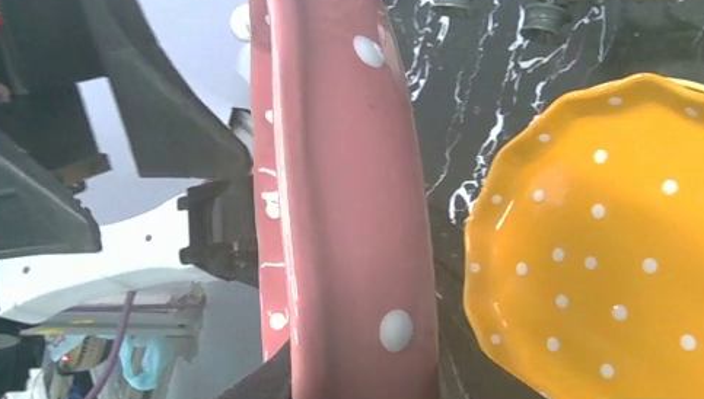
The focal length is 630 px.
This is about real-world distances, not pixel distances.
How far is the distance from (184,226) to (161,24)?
339mm

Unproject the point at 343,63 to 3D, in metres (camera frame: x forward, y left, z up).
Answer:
(0.109, 0.001, 0.023)

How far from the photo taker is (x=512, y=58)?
0.46 m

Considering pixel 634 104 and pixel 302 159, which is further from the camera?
pixel 634 104

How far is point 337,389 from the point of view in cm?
9.3

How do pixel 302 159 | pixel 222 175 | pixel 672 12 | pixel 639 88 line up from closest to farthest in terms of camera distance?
1. pixel 302 159
2. pixel 222 175
3. pixel 639 88
4. pixel 672 12

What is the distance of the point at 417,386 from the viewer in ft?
0.32

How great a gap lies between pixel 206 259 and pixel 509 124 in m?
0.25

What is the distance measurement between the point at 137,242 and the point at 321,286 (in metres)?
0.46

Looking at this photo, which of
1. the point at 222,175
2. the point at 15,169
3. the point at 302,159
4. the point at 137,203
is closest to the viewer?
the point at 302,159

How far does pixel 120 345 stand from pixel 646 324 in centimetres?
67.6

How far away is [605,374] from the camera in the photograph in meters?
0.32

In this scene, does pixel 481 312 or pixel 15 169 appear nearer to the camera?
pixel 15 169

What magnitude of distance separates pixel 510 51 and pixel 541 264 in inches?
6.79

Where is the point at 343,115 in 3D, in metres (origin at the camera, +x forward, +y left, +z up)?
(0.104, 0.001, 0.014)

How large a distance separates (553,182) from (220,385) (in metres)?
0.56

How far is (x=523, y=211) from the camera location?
0.38m

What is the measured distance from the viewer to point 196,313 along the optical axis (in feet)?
2.86

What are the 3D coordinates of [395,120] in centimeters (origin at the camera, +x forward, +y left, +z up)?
(11.1, -0.8, 1.4)

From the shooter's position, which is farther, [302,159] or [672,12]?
[672,12]

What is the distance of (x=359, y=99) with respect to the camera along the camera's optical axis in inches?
4.23

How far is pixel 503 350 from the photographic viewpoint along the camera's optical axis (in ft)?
1.22

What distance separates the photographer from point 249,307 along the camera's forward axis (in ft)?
2.46
